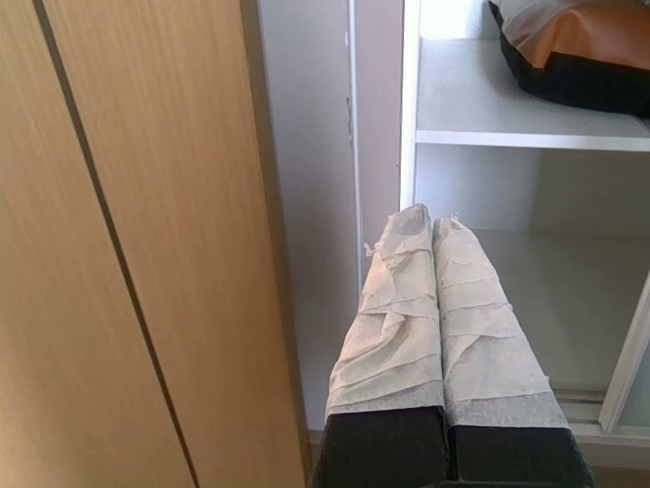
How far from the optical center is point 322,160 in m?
0.610

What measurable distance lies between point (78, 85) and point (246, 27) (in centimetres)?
13.8

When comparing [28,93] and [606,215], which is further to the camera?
[606,215]

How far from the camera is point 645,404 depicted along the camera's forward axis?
32.01 inches

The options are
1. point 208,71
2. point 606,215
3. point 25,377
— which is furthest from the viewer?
point 606,215

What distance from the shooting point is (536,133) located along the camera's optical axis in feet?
2.272

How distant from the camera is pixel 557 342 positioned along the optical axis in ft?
3.264

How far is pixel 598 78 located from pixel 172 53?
538mm

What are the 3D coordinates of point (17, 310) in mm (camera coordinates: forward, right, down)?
(574, -310, 68)

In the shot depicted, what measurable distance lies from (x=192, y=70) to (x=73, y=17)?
8.9cm

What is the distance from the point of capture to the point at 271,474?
2.362 ft

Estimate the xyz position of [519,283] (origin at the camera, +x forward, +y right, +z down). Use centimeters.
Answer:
(113.3, 42.0, 8.5)

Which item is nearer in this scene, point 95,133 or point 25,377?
point 95,133

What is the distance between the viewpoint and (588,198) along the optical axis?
1184 mm

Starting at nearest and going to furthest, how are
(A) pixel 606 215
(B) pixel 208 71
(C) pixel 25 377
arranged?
(B) pixel 208 71 < (C) pixel 25 377 < (A) pixel 606 215

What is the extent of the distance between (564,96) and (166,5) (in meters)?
0.538

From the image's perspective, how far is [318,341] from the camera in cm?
77.7

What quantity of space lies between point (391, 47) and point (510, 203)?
0.788 meters

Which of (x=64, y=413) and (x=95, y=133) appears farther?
(x=64, y=413)

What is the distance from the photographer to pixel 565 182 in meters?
1.175

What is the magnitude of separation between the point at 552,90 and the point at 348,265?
1.189 feet

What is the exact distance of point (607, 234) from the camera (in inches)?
48.38

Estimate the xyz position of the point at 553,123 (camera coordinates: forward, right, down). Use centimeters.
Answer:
(70.9, 31.0, -16.4)
